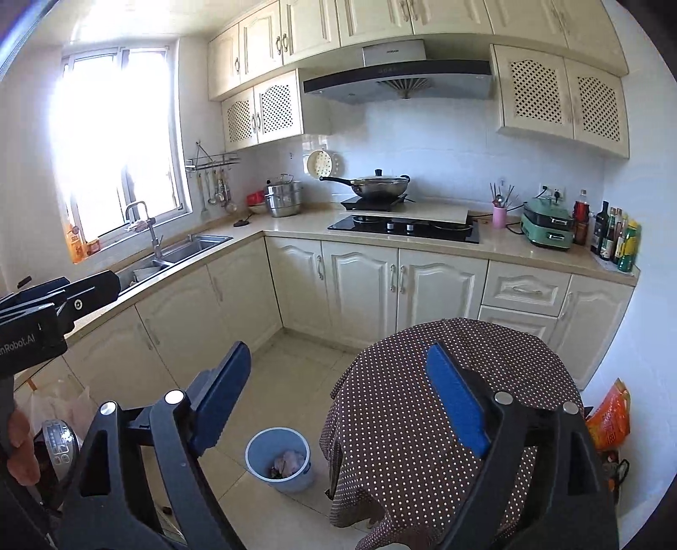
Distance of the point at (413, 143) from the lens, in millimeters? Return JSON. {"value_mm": 1337}
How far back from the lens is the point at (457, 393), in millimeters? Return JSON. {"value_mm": 87}
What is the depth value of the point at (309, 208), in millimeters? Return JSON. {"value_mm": 1822}
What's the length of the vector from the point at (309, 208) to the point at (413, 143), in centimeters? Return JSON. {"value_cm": 85.5}
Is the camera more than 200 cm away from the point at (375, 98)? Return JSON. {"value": false}
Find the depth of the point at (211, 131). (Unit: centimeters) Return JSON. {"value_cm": 151.6}
